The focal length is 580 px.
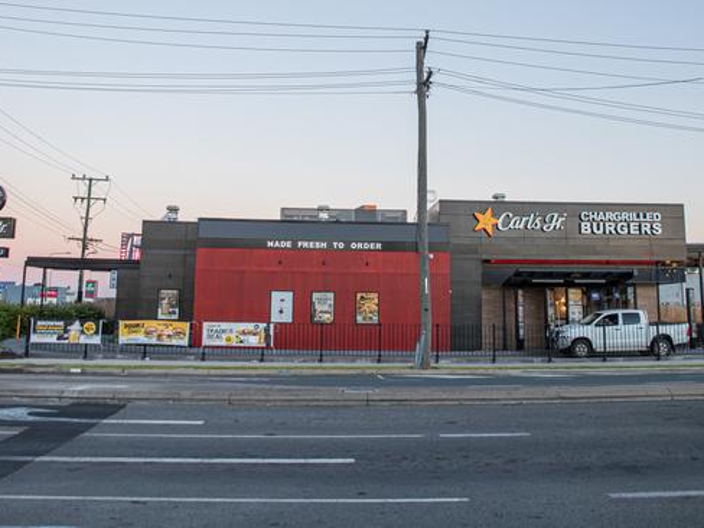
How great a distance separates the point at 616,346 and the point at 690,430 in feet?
50.4

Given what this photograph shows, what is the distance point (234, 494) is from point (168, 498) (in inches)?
25.4

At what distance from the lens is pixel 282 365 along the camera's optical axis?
19.4 meters

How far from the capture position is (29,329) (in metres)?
22.2

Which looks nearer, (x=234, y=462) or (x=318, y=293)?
(x=234, y=462)

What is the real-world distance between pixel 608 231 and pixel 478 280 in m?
7.34

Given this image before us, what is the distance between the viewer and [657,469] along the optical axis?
6.93 m

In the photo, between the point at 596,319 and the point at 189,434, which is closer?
the point at 189,434

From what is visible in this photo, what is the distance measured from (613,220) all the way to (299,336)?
55.5 ft

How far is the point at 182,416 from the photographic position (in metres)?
10.6

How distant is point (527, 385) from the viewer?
45.7 ft

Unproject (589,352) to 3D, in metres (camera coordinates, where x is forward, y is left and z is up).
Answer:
(23.45, -9.70, -3.63)

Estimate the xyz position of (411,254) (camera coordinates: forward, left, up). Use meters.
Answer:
(27.84, -2.89, 0.45)

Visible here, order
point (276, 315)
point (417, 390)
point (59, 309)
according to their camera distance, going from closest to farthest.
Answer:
point (417, 390) → point (276, 315) → point (59, 309)

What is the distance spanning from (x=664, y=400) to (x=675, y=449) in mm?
4665

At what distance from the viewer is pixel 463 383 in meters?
15.0

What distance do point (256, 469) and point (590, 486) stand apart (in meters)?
3.83

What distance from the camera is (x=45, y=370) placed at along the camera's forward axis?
59.0 ft

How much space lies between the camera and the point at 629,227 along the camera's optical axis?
2932cm

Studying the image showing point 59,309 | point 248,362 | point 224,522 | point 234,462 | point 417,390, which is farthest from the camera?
point 59,309

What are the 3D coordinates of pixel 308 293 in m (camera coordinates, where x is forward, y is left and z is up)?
(27.28, 2.05, -1.39)

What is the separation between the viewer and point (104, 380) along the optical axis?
612 inches

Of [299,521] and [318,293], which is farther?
[318,293]
